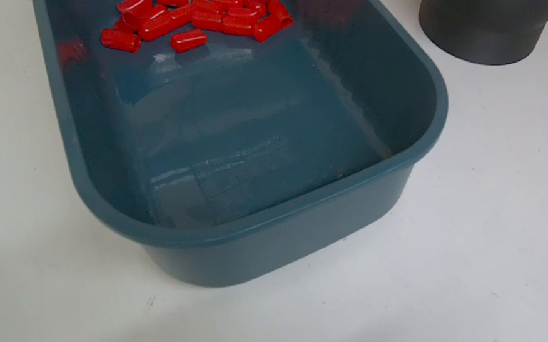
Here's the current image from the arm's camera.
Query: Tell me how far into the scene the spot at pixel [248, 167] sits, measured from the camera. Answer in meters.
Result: 0.251 meters
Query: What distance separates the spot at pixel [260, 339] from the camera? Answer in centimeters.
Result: 19.4 centimeters
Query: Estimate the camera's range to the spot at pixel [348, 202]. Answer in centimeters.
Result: 17.4 centimeters
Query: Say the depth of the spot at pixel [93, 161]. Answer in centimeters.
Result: 18.9 centimeters
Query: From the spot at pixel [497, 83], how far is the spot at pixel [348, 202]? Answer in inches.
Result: 7.5 inches
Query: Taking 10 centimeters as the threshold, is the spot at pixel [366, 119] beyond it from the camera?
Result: yep
